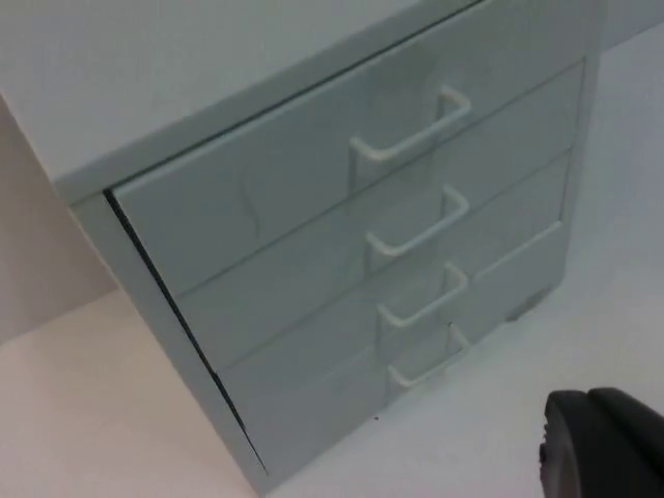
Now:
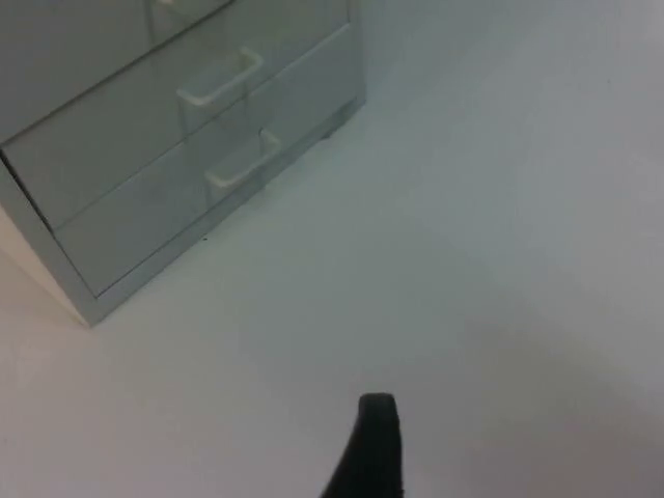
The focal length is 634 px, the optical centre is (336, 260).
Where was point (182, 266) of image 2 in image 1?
[350, 446]
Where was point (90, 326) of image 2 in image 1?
[258, 494]
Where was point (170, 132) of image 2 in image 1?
[363, 339]
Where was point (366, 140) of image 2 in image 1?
[558, 332]
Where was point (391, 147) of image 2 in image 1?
[586, 348]
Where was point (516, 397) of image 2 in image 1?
out of view
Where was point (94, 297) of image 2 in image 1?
[266, 474]
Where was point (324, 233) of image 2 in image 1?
[500, 444]
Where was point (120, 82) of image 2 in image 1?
[328, 308]
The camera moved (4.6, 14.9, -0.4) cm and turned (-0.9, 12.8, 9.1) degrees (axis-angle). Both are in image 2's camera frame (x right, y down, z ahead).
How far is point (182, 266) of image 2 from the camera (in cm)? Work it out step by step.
Match in image 1: (350, 446)
Lens distortion: small
Corrected for the turn = (350, 446) rotated by (0.9, -12.8, -9.1) degrees = (237, 445)
Disparity in y = 445 - 266 = 179 px
Pixels from centre = 445 - 260 = 185 px
Depth = (focal length * move down - pixels from centre * move ahead) / disparity = (634 * 14.9 - 185 * (-0.4)) / 179 = (9446.6 - (-74)) / 179 = 9520.6 / 179 = 53.2 cm
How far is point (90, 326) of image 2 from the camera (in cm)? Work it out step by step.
Match in image 1: (258, 494)
Lens distortion: small
Corrected for the turn = (258, 494) rotated by (0.9, -12.8, -9.1) degrees = (149, 515)
Disparity in y = 515 - 326 = 189 px
Pixels from centre = 515 - 260 = 255 px
Depth = (focal length * move down - pixels from centre * move ahead) / disparity = (634 * 14.9 - 255 * (-0.4)) / 189 = (9446.6 - (-102)) / 189 = 9548.6 / 189 = 50.5 cm
